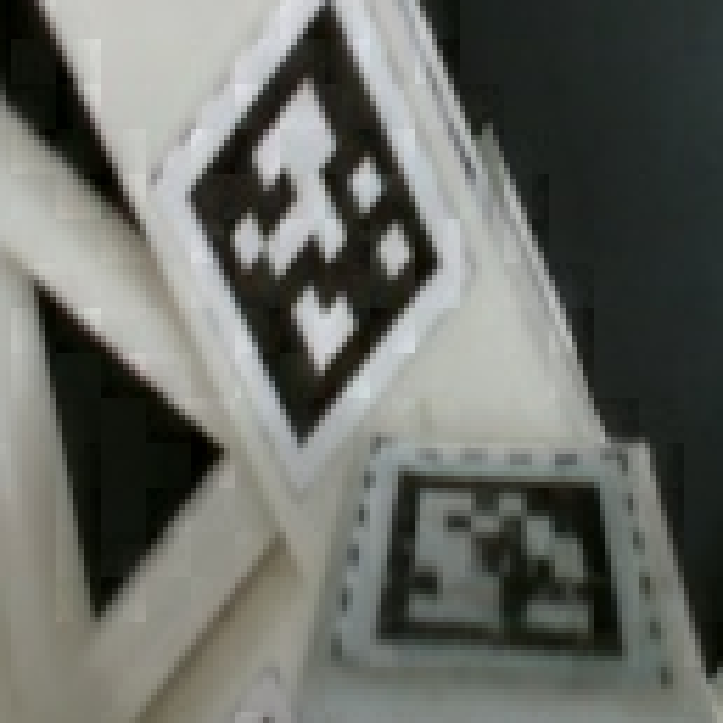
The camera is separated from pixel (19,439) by 0.121 meters.
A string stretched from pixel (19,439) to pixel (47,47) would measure 0.091 meters.
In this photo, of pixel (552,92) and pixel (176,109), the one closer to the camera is pixel (176,109).
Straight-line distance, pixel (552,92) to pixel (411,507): 0.121 meters.
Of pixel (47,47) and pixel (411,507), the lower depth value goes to pixel (411,507).
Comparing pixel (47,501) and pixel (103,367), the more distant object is pixel (103,367).
